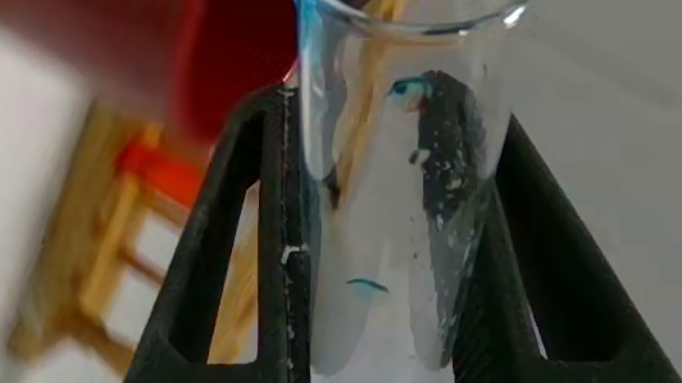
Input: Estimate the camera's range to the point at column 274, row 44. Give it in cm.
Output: 20.6
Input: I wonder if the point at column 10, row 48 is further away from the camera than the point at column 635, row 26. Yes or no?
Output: No.
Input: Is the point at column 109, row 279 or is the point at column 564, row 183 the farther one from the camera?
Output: point at column 564, row 183
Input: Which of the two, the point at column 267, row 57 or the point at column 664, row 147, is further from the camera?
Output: point at column 664, row 147
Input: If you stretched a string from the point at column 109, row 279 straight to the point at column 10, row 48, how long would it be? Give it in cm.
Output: 15.6
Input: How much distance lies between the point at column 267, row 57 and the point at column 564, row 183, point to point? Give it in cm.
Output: 32.3
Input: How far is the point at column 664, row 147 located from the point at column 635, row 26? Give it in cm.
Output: 7.0
